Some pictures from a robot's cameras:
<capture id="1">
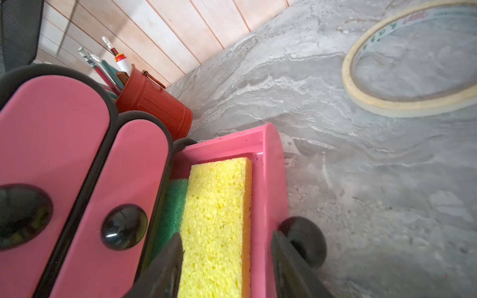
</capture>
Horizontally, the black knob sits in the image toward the left.
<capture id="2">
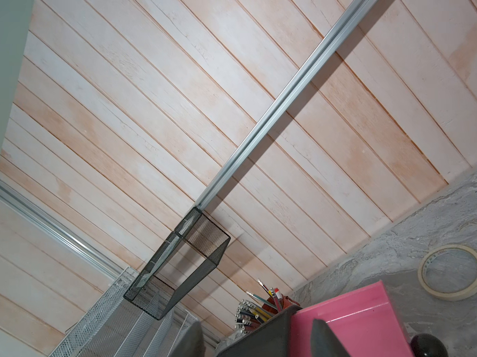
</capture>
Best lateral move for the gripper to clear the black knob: left.
